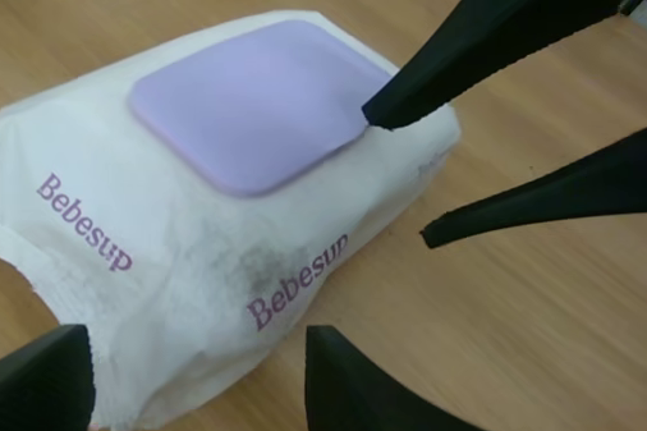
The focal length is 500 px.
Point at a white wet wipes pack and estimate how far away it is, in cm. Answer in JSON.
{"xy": [166, 233], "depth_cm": 15.5}
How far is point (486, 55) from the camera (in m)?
0.13
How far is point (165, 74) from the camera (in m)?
0.19
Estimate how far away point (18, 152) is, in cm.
17.0
